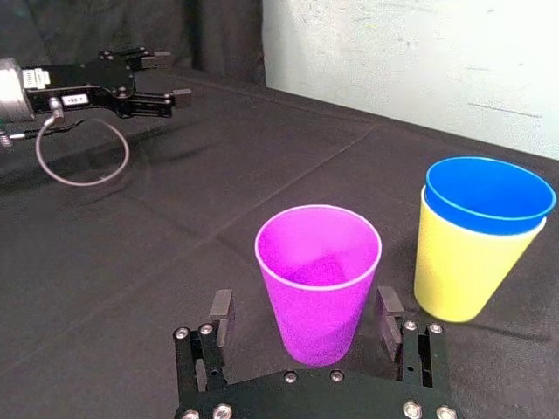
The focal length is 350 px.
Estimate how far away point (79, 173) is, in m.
0.418
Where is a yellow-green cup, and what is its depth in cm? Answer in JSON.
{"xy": [463, 264], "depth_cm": 18.7}
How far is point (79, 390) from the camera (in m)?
0.202
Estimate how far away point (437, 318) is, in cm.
22.8
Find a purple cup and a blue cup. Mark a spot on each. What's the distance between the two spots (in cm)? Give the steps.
Purple cup: at (317, 252), depth ≈ 21.6 cm
Blue cup: at (486, 195), depth ≈ 21.6 cm
Difference across the image ≈ 11.2 cm
Depth difference = 21.6 − 21.6 = 0.0 cm
Straight-line distance = √(difference across the image² + depth difference²) = √(11.2² + 0.0²) = 11.2 cm
